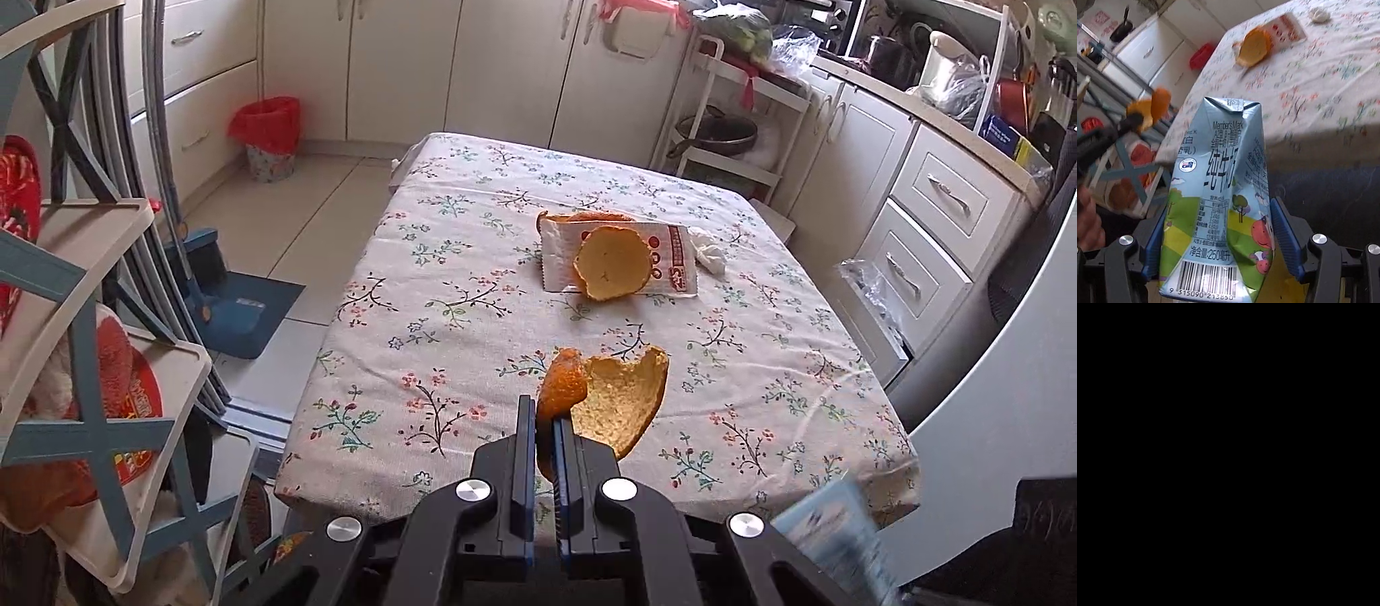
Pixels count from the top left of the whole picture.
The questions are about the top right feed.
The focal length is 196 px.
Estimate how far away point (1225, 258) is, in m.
0.083
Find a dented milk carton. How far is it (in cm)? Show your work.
Location: (1219, 194)
Edges: (1168, 195), (1269, 205)
Size in the image = √((1269 - 1168)² + (205 - 195)²) = 101 px
Physical size ≈ 5.6 cm
Distance = focal length × physical size / size in the image = 196 × 5.6 / 101 = 10.9 cm
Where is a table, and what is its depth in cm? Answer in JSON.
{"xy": [1366, 92], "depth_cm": 14.1}
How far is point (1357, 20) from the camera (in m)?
0.197
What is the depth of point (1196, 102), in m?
0.390
